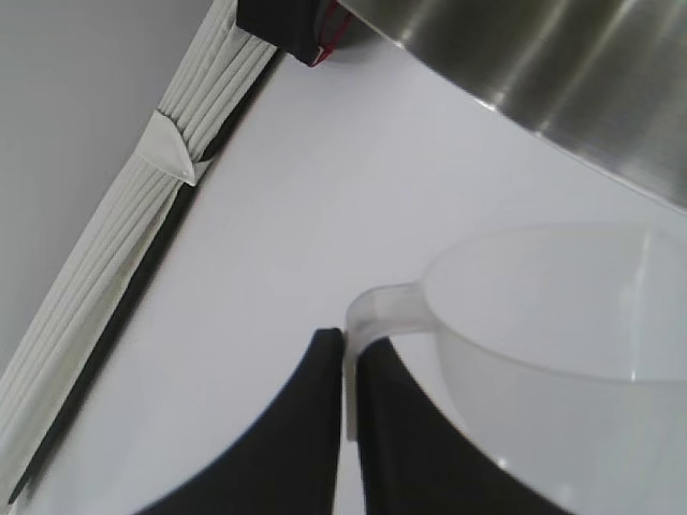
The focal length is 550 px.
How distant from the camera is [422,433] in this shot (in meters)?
0.08

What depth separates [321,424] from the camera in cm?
8.4

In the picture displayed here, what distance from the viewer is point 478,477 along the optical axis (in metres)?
0.07

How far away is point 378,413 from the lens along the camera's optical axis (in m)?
0.09

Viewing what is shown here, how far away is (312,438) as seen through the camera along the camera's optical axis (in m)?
0.08

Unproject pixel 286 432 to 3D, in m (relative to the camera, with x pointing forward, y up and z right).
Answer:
(0.080, -0.027, -0.009)

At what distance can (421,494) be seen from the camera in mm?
65

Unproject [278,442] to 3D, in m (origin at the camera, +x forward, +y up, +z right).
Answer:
(0.077, -0.028, -0.010)

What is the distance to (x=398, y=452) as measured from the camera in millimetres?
75

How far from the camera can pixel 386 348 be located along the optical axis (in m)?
0.11

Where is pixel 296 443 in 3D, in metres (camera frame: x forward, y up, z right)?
(0.077, -0.028, -0.007)

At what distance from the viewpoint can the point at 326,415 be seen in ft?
0.28
